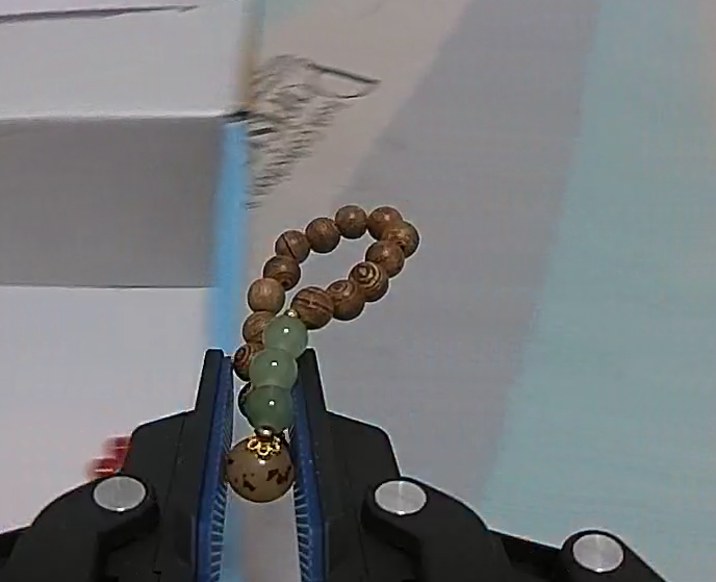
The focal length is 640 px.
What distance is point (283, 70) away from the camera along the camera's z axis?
0.548 metres

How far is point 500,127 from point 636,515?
0.331 m

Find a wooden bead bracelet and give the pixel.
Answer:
(343, 255)

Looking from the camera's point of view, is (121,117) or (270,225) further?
(270,225)

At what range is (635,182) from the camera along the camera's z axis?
476mm

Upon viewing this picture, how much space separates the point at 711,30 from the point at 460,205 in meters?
0.520

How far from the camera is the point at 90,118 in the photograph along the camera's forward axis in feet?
0.900

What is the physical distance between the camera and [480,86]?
55.0 cm

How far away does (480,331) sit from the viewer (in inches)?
14.38

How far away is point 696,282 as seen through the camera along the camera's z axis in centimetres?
40.7

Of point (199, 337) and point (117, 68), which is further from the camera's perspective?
point (117, 68)

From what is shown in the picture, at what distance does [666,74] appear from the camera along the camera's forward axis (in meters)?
0.599

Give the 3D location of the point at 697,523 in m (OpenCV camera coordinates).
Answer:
(0.182, 0.126, 0.290)

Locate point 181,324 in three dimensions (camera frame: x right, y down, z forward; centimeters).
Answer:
(-9.7, 2.0, 34.8)

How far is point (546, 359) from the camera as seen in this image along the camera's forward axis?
35.5 centimetres

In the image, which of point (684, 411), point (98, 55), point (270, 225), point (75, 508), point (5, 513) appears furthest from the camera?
point (98, 55)

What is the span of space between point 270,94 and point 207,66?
0.061m

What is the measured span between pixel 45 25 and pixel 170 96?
12.7 centimetres
